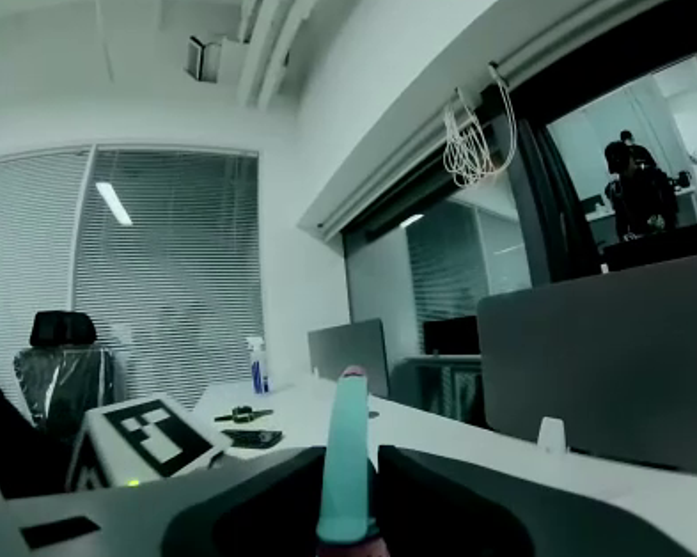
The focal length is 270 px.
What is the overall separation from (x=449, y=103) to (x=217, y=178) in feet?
4.808

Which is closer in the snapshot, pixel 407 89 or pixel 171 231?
pixel 407 89

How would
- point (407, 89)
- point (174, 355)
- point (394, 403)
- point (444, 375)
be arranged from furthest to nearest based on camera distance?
point (444, 375)
point (174, 355)
point (407, 89)
point (394, 403)

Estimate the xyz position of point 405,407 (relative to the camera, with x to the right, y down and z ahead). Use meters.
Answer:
(0.153, 0.342, 0.658)

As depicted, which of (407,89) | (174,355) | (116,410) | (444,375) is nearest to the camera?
(116,410)

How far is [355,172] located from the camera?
1.294 metres

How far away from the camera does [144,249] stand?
1387mm

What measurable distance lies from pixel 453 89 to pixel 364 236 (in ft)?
4.046

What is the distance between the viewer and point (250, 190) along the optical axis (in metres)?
1.755

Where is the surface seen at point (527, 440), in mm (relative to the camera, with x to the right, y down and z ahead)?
(292, 254, 335)

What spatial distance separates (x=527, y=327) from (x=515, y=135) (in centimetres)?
66.3

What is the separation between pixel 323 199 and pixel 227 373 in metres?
1.154

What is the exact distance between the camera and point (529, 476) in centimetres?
25.0

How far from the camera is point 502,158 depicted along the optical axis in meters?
0.778

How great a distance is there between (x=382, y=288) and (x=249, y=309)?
91.5cm

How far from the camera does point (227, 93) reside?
5.950ft

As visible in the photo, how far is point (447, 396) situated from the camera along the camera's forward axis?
5.127ft

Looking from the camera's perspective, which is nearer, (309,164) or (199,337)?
(199,337)

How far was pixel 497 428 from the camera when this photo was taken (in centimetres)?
38.4

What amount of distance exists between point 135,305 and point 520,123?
1.938 m

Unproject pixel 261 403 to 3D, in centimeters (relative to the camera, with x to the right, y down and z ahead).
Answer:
(-30.9, 43.2, 85.3)

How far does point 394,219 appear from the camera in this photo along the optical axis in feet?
5.539

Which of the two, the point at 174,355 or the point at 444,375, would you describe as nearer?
the point at 174,355
